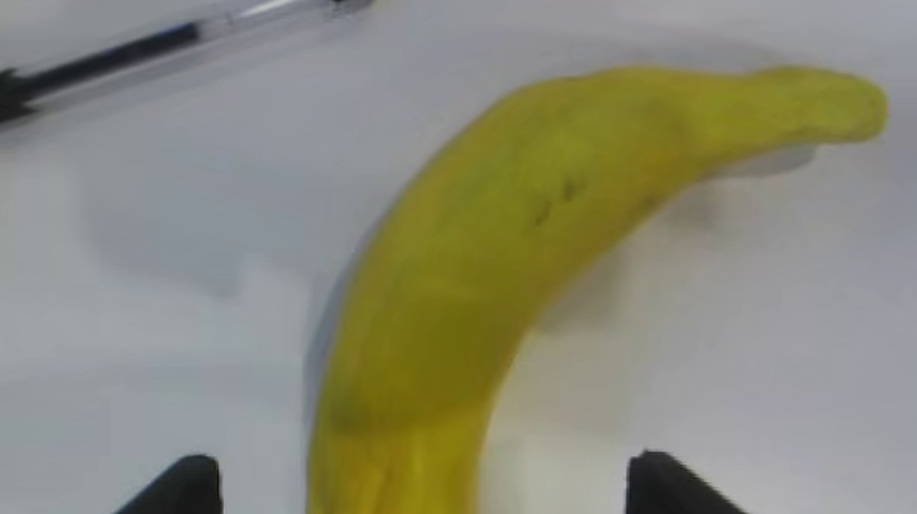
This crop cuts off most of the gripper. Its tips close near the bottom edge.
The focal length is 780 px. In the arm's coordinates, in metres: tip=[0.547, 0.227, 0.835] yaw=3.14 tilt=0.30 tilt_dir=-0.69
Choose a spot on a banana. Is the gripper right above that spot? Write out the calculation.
Banana: at (452, 331)
Spot straight below the gripper: (446, 458)
Gap right in the picture: about 0.001 m
Gap up in the picture: about 0.023 m
Picture right, in the arm's axes = (cos(yaw), sin(yaw)) = (cos(3.14), sin(3.14)) = (-1.000, 0.002)
Picture up, in the arm's axes = (-sin(yaw), cos(yaw)) = (-0.002, -1.000)
Move = gap right * picture right + gap up * picture up = 0.001 * (-1.000, 0.002) + 0.023 * (-0.002, -1.000) = (-0.001, -0.023) m
New position = tip + move = (0.547, 0.227) + (-0.001, -0.023) = (0.546, 0.204) m
Distance to move = sqrt((-0.001)^2 + (-0.023)^2) = 0.023 m
Lined up (within 0.02 m)? 0.023 >= 0.02, so no
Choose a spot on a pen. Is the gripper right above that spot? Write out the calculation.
Pen: at (133, 48)
Spot straight below the gripper: (446, 458)
Gap right in the picture: about -0.077 m
Gap up in the picture: about 0.076 m
Picture right, in the arm's axes = (cos(yaw), sin(yaw)) = (cos(3.14), sin(3.14)) = (-1.000, 0.002)
Picture up, in the arm's axes = (-sin(yaw), cos(yaw)) = (-0.002, -1.000)
Move = gap right * picture right + gap up * picture up = -0.077 * (-1.000, 0.002) + 0.076 * (-0.002, -1.000) = (0.077, -0.076) m
New position = tip + move = (0.547, 0.227) + (0.077, -0.076) = (0.624, 0.151) m
Distance to move = sqrt(0.077^2 + (-0.076)^2) = 0.108 m
Lined up (within 0.02 m)? 0.108 >= 0.02, so no
